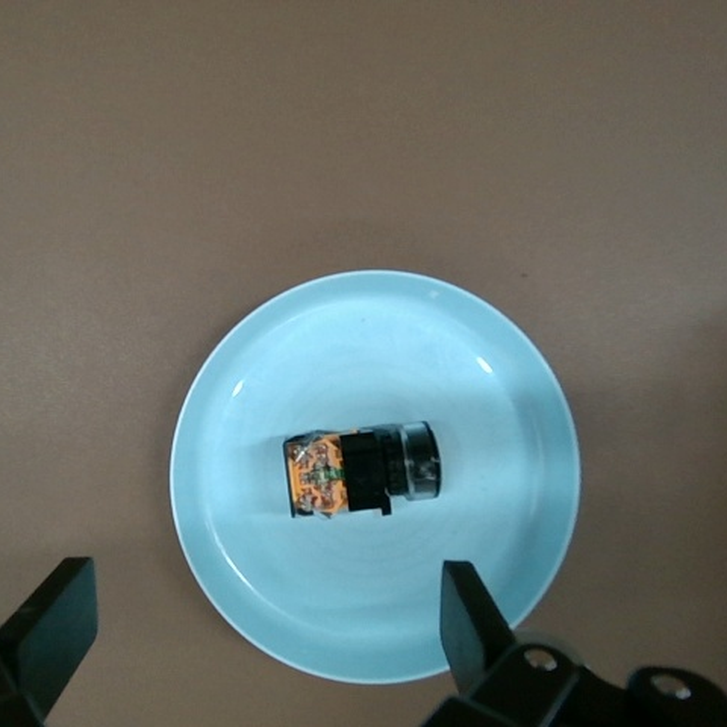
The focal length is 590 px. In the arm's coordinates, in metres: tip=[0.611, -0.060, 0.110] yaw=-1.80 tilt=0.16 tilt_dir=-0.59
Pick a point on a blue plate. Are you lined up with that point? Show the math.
Blue plate: at (371, 347)
Where the gripper would land: (270, 517)
Gap right in the picture: about 0.050 m
Gap up in the picture: about 0.079 m
Picture right, in the arm's axes = (cos(yaw), sin(yaw)) = (cos(-1.80), sin(-1.80)) = (-0.227, -0.974)
Picture up, in the arm's axes = (-sin(yaw), cos(yaw)) = (0.974, -0.227)
Move = gap right * picture right + gap up * picture up = 0.050 * (-0.227, -0.974) + 0.079 * (0.974, -0.227) = (0.066, -0.067) m
Target = tip + move = (0.611, -0.060) + (0.066, -0.067) = (0.677, -0.127) m
Length of the move = sqrt(0.066^2 + (-0.067)^2) = 0.094 m
Lined up (within 0.02 m)? 0.094 >= 0.02, so no
